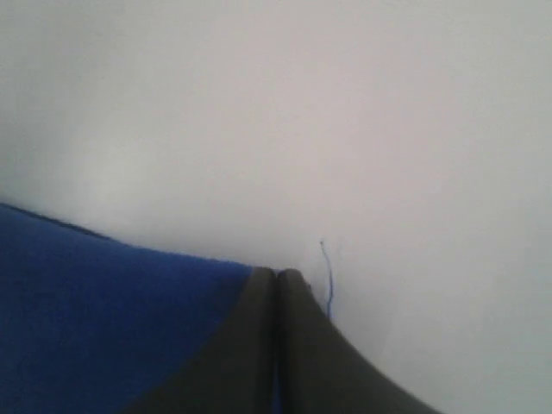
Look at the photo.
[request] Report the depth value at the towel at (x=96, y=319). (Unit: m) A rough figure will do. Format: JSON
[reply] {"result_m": 0.13}
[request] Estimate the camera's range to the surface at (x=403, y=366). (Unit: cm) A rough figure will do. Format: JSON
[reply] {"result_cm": 13}
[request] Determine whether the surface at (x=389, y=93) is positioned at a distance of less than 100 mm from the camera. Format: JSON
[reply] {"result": false}
